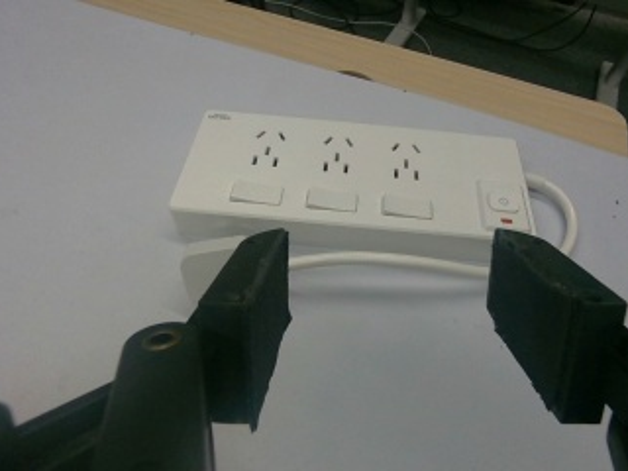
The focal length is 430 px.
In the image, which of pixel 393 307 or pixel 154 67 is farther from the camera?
pixel 154 67

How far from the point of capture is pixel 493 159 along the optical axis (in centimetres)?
27.1

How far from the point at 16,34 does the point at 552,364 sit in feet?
1.566

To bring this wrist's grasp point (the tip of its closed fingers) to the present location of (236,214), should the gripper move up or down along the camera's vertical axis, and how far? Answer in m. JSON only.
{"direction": "up", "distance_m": 0.020}

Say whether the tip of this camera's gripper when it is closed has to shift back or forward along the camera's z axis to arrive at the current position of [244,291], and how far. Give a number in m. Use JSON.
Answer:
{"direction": "back", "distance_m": 0.037}

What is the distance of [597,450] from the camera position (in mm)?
195

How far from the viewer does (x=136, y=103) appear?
0.339m

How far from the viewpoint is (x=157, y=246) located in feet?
0.861

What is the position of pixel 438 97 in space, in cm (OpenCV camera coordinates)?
(11.6, -12.8, 38.6)

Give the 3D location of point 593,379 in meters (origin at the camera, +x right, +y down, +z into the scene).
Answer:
(0.048, 0.025, 0.068)

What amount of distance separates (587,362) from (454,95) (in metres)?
0.365

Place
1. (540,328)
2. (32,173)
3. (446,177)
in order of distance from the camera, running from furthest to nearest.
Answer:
(32,173) → (446,177) → (540,328)

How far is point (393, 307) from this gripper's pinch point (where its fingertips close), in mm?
134

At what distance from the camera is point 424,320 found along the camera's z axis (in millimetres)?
234

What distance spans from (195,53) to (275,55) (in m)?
0.069

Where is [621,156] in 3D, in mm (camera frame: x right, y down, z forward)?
(263, -68, 342)

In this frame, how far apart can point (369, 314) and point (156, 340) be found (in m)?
0.177

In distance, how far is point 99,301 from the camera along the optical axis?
0.241 meters

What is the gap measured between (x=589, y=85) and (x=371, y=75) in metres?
1.498

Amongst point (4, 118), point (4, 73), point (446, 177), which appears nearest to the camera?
point (446, 177)

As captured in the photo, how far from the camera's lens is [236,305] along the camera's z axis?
71mm

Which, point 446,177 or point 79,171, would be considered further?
point 79,171

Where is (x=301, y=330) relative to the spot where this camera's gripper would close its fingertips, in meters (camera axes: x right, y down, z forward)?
(-0.025, 0.043, 0.120)

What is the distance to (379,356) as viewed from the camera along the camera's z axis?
0.223 metres

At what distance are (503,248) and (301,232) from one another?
16.7 cm

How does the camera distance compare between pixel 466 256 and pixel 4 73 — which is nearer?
pixel 466 256

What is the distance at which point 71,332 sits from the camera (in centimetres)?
23.1
